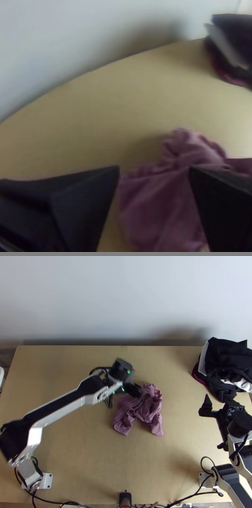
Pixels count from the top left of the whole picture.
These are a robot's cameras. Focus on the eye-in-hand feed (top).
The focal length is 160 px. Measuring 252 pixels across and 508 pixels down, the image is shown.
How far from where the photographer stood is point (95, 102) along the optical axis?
33.4cm

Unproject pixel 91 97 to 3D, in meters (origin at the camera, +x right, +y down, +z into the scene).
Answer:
(-0.077, -0.061, 0.342)

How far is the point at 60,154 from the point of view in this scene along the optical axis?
0.910ft

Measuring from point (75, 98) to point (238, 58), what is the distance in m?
0.399

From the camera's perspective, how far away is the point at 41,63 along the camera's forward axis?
0.397 meters

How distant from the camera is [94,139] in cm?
28.9

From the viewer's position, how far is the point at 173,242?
0.488 feet

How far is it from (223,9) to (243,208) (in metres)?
0.895

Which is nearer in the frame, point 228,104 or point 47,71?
point 228,104

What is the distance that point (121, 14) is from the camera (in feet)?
1.323

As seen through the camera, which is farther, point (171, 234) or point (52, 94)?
point (52, 94)

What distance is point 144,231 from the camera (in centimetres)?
17.6

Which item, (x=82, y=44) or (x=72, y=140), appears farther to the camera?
(x=82, y=44)

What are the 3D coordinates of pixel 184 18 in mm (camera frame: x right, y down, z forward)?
(217, -440, 518)

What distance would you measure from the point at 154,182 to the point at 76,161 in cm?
14.2

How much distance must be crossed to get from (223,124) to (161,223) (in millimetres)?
231

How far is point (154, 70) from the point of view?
37.8 cm

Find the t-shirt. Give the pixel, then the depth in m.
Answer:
(156, 207), 0.181 m
